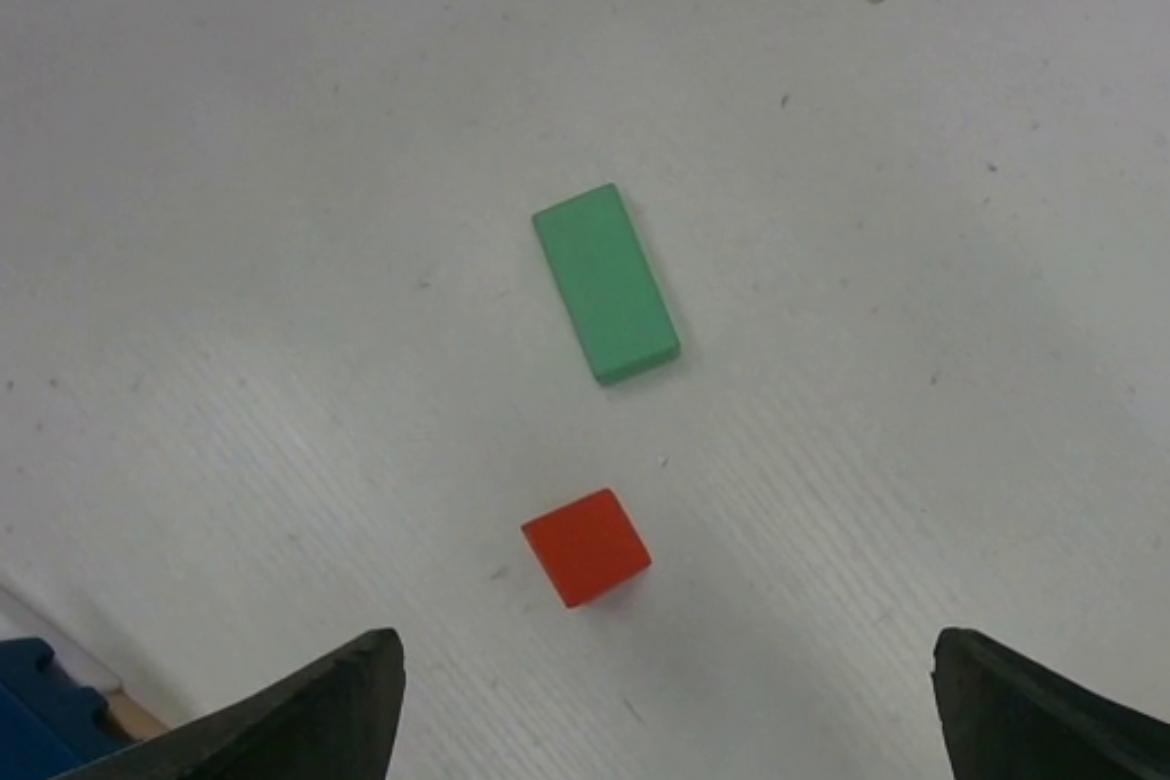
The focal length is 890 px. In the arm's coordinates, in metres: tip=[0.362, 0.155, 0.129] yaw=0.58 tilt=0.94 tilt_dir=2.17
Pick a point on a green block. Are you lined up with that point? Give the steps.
Green block: at (616, 309)
Spot straight below the gripper: (693, 604)
Offset right in the picture ≈ -0.024 m
Offset up in the picture ≈ 0.093 m
Picture right, in the arm's axes = (cos(yaw), sin(yaw)) = (cos(0.58), sin(0.58)) = (0.836, 0.548)
Picture up, in the arm's axes = (-sin(yaw), cos(yaw)) = (-0.548, 0.836)
Move = offset right × picture right + offset up × picture up = -0.024 × (0.836, 0.548) + 0.093 × (-0.548, 0.836) = (-0.071, 0.065) m
Target = tip + move = (0.362, 0.155) + (-0.071, 0.065) = (0.291, 0.220) m
Distance to move = √((-0.071)² + 0.065²) = 0.096 m
Lined up (within 0.02 m)? 0.096 ≥ 0.02, so no
